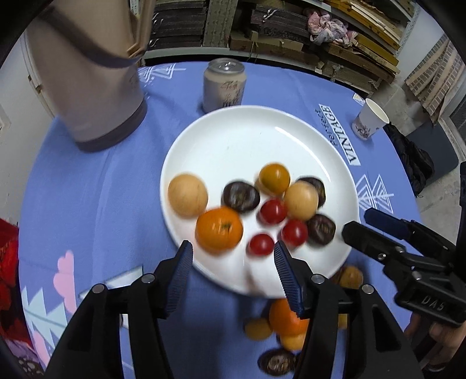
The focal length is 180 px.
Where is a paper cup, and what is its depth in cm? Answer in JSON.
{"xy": [370, 119], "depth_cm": 27.7}
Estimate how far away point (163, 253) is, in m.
0.186
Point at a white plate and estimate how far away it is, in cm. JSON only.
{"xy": [247, 140], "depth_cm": 25.8}
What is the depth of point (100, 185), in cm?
20.5
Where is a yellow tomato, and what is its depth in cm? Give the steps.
Position in the image: (274, 178)
Edge pixels: (258, 178), (290, 180)
Apparent span = sqrt((290 - 258)**2 + (180 - 178)**2) = 32 px
Real span ~ 3.8 cm
Depth = focal length * real span / apparent span = 180 * 3.8 / 32 = 21.4 cm
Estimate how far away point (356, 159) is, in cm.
29.6
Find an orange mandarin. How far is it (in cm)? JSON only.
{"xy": [219, 229], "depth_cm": 16.0}
